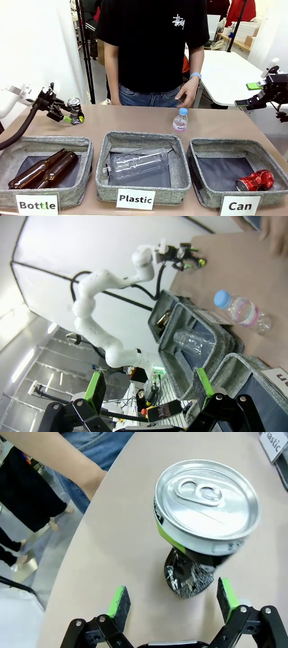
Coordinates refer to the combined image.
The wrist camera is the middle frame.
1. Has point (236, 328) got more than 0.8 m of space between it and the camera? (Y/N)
N.
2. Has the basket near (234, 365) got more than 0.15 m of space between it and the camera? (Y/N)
Y.
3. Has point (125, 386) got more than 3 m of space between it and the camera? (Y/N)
Y.
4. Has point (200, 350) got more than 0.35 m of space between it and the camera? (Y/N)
Y.
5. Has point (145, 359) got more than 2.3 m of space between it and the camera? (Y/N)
N.
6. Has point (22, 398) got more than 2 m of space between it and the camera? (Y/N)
Y.
